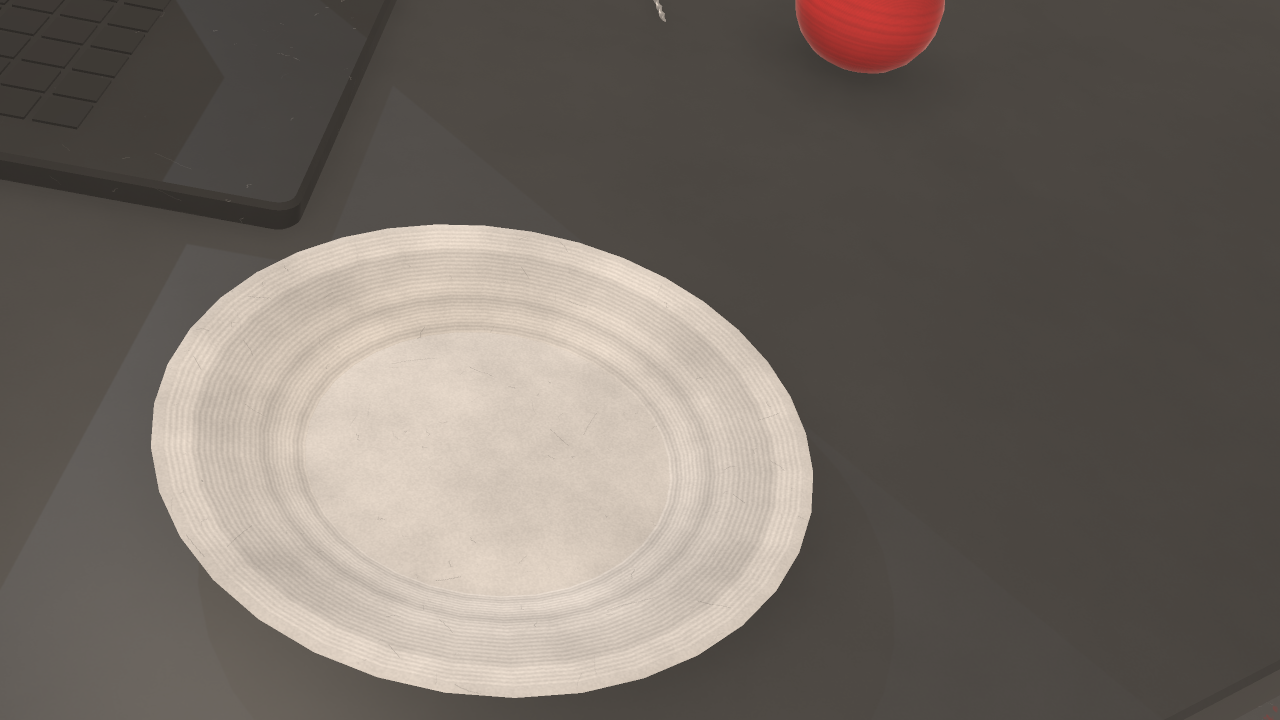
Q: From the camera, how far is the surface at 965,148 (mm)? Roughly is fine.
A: About 620 millimetres.
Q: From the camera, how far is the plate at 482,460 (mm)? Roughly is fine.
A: About 408 millimetres.
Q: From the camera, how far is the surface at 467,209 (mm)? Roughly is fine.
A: About 511 millimetres.
